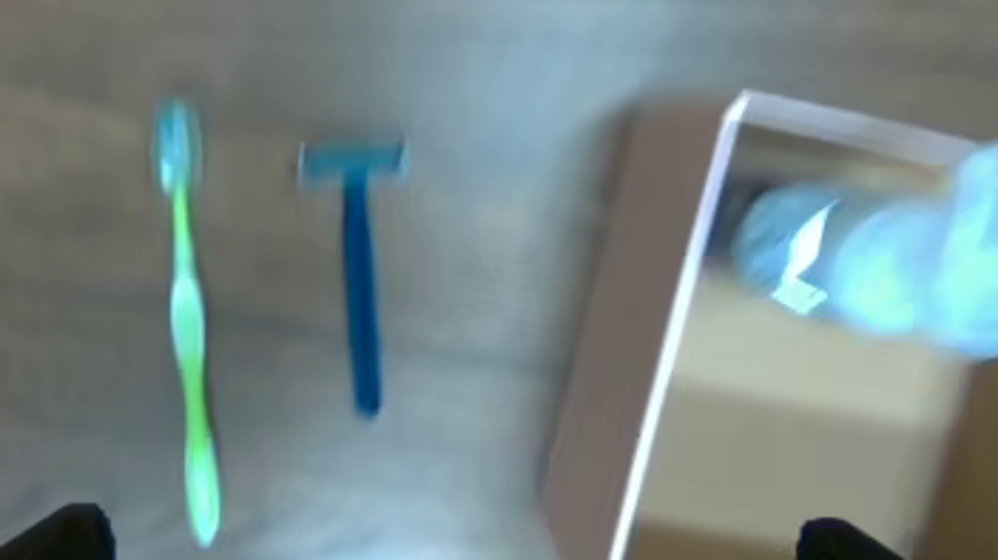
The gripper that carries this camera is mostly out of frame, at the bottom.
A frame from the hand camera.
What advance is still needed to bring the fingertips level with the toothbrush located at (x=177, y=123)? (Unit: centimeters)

28.4 centimeters.

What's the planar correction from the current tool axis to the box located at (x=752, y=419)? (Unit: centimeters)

13.2 centimeters to the right, 19.0 centimeters down.

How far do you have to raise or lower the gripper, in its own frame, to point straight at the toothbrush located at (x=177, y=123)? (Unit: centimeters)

5.6 centimeters down.

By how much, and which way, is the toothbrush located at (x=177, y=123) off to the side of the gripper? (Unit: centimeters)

11.5 centimeters to the left.

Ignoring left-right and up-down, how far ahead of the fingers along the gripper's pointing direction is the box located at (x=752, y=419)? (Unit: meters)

0.266 meters.

